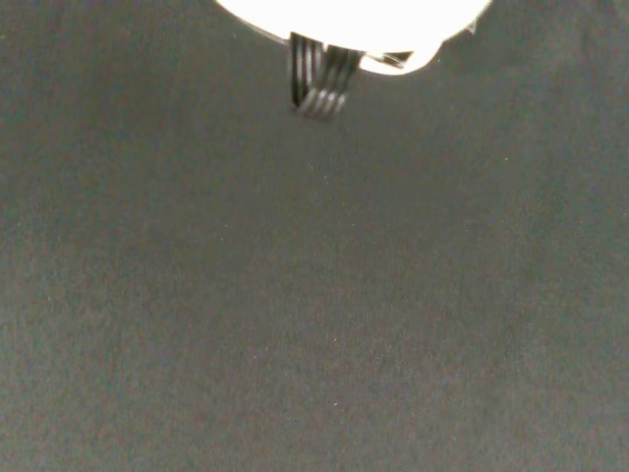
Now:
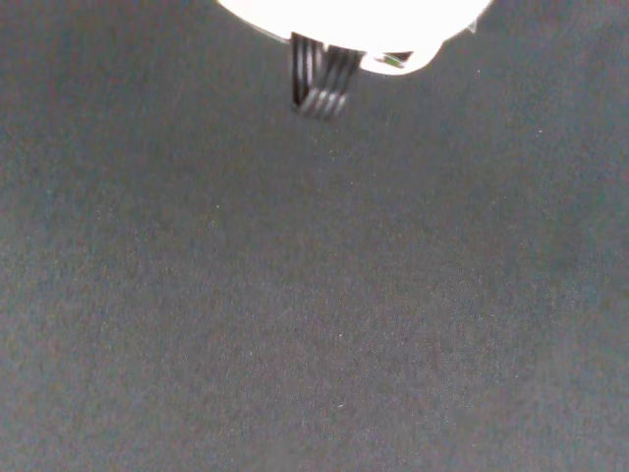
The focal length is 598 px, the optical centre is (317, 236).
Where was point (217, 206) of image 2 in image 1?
[225, 226]
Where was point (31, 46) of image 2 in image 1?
[65, 88]
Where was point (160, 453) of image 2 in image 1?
[174, 449]
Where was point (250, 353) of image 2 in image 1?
[254, 357]
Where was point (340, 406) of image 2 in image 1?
[335, 404]
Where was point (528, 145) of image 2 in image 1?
[496, 170]
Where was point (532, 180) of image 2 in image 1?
[500, 201]
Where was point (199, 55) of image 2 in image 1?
[210, 95]
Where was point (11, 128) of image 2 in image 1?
[45, 159]
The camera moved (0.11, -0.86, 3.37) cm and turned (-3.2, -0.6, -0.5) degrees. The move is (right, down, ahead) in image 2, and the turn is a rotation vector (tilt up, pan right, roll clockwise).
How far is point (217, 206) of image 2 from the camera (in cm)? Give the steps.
Same point in image 1: (225, 226)
Lens distortion: small
With the camera's turn undone = (225, 226) rotated by (3.2, 0.6, 0.5) degrees = (231, 192)
Parallax in x = 231 - 217 = 14 px
Pixels from centre = 231 - 317 = -86 px
Depth = (focal length · move right - pixels from centre · move ahead) / parallax = (598 · 0.11 - (-86) · 3.37) / 14 = (65.78 - (-289.82)) / 14 = 355.6 / 14 = 25.4 cm
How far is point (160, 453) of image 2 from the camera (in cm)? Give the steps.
Same point in image 1: (174, 449)
Lens distortion: small
With the camera's turn undone = (174, 449) rotated by (3.2, 0.6, 0.5) degrees = (181, 410)
Parallax in y = 410 - 453 = -43 px
Pixels from centre = 410 - 236 = 174 px
Depth = (focal length · move down - pixels from centre · move ahead) / parallax = (598 · (-0.86) - 174 · 3.37) / (-43) = (-514.28 - 586.38) / (-43) = -1100.66 / (-43) = 25.6 cm
